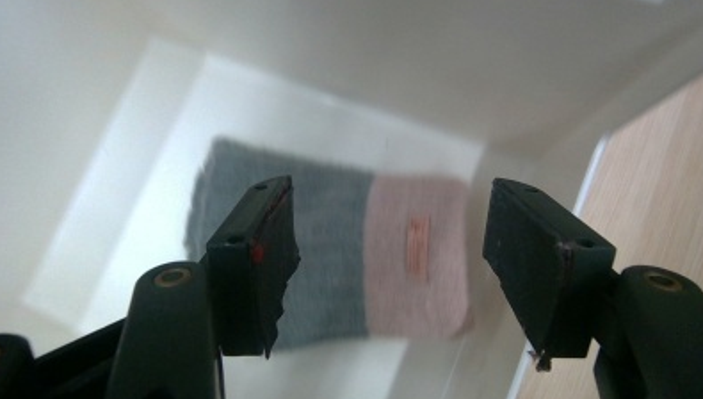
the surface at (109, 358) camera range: 6.7 cm
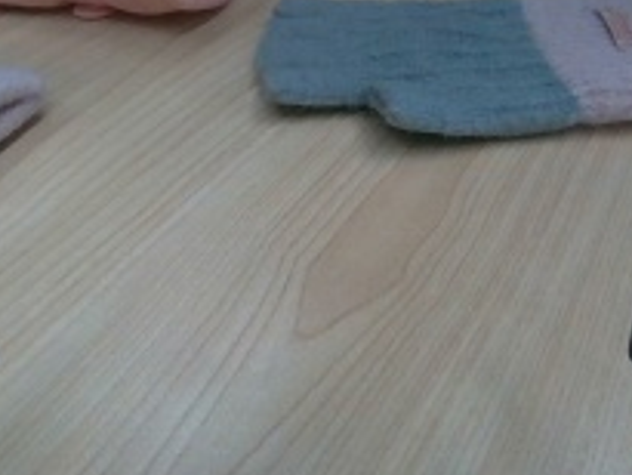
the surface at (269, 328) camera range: 16.5 cm
